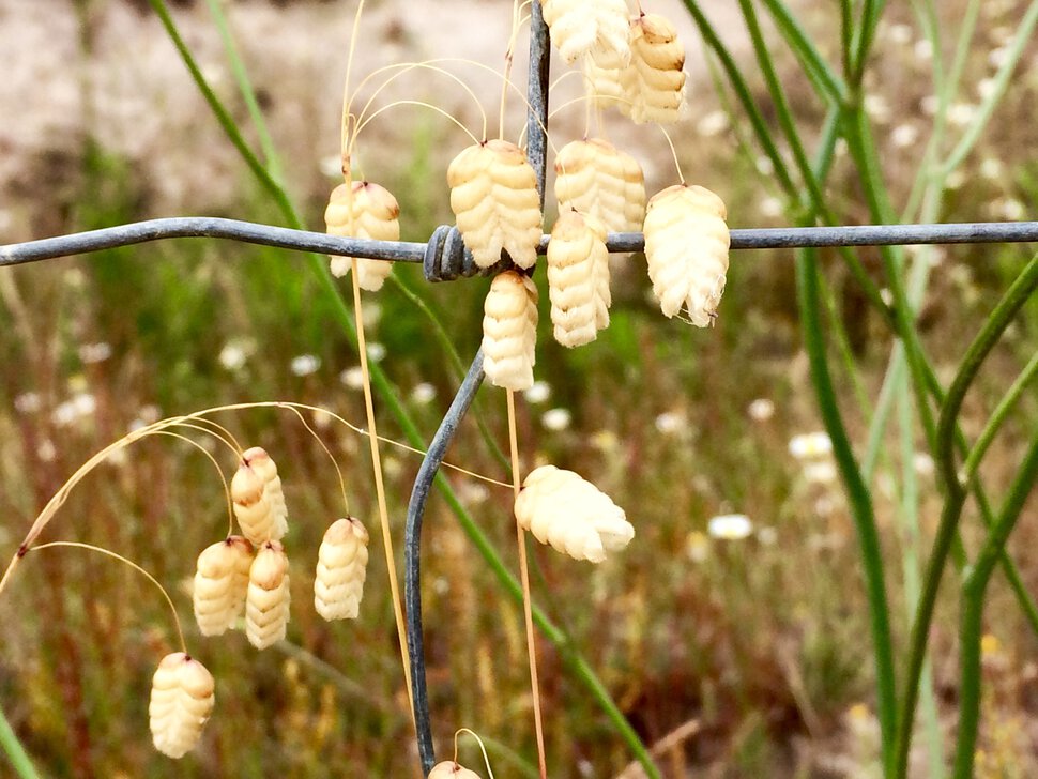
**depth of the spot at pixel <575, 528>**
The camera is 15.1 cm from the spot at pixel <575, 528>.

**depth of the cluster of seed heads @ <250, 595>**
The camera is 17.4 cm from the cluster of seed heads @ <250, 595>.

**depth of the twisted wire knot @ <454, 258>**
The camera is 16.4 cm from the twisted wire knot @ <454, 258>.

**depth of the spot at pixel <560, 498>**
The camera is 15.5 cm from the spot at pixel <560, 498>.

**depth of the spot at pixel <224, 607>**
The camera is 18.1 cm from the spot at pixel <224, 607>.

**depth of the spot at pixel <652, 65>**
The camera is 16.7 cm from the spot at pixel <652, 65>.

